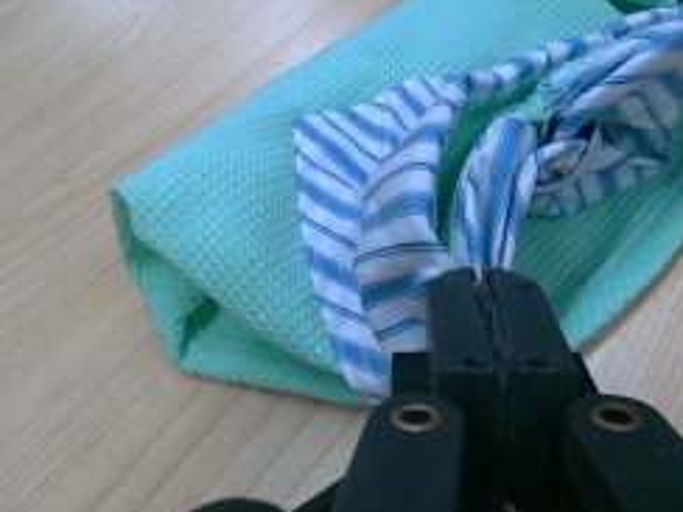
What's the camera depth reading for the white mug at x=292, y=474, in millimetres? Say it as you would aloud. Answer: No white mug in view.
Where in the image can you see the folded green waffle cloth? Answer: x=284, y=230
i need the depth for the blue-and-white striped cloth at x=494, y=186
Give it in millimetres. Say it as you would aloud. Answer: One hundred eleven millimetres.
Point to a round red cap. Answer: Not in view.
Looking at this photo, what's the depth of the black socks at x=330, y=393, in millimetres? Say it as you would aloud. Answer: Not found.
